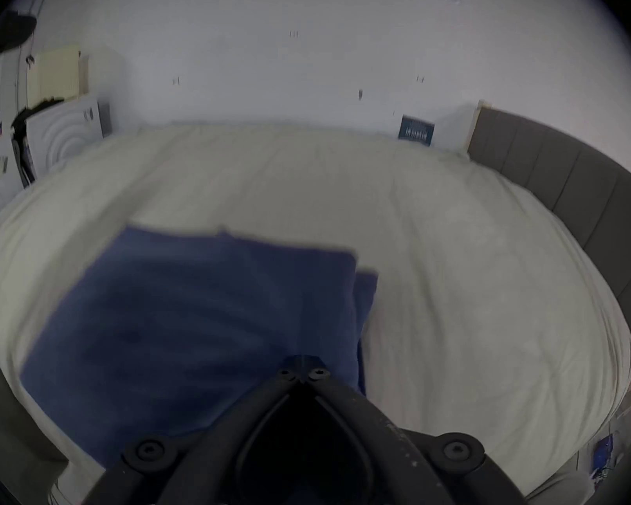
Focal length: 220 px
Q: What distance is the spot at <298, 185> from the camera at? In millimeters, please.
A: It's roughly 314 mm from the lens.
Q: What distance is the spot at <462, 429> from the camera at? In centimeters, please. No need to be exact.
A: 10 cm, roughly.
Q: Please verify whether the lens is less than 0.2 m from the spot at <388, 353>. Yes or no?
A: Yes.
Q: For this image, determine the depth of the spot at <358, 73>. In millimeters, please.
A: Approximately 802 mm.
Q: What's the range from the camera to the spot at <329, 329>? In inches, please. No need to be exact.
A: 6 in from the camera.
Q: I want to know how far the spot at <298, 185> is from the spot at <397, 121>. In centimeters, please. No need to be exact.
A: They're about 93 cm apart.
